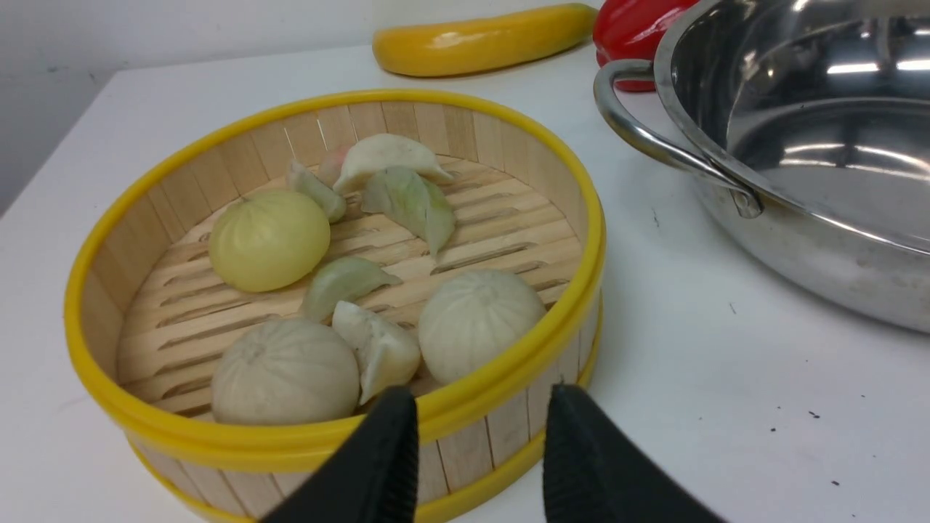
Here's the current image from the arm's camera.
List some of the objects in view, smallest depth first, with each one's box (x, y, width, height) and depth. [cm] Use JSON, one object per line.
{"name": "white dumpling", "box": [211, 318, 149, 107], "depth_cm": 22.9}
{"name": "white dumpling", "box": [418, 269, 128, 115], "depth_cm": 23.9}
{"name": "white dumpling", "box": [332, 301, 89, 104], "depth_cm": 24.4}
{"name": "yellow-green round bun", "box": [209, 190, 122, 103], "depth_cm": 28.6}
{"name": "pale green vegetable piece", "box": [302, 256, 101, 66], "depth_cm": 29.2}
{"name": "bamboo steamer basket", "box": [65, 90, 540, 433], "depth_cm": 30.8}
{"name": "pale green vegetable piece", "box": [361, 166, 95, 91], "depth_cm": 32.2}
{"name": "white dumpling", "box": [333, 134, 120, 61], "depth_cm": 33.6}
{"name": "pale green vegetable piece", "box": [286, 160, 61, 64], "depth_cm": 34.6}
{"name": "stainless steel pot", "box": [594, 0, 336, 333], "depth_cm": 39.6}
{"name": "red bell pepper", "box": [593, 0, 107, 92], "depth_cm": 43.0}
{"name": "yellow banana", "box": [372, 3, 226, 74], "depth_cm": 47.7}

